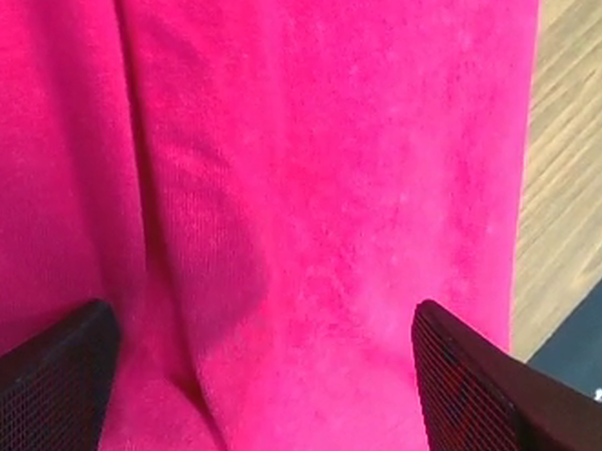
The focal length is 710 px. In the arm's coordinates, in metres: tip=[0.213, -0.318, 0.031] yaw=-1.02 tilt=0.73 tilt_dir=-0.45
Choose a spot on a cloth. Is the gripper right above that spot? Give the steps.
Cloth: pixel (171, 50)
Going straight down, the gripper lands at: (236, 281)
Gap right in the picture ≈ -0.009 m
Gap up in the picture ≈ 0.052 m
Picture right, in the arm's axes = (cos(yaw), sin(yaw)) = (cos(-1.02), sin(-1.02)) = (0.523, -0.852)
Picture up, in the arm's axes = (-sin(yaw), cos(yaw)) = (0.852, 0.523)
Move = gap right × picture right + gap up × picture up = -0.009 × (0.523, -0.852) + 0.052 × (0.852, 0.523) = (0.040, 0.035) m
Target = tip + move = (0.213, -0.318) + (0.040, 0.035) = (0.253, -0.283) m
Length of the move = √(0.040² + 0.035²) = 0.053 m
Lined up (within 0.02 m)? 0.053 ≥ 0.02, so no
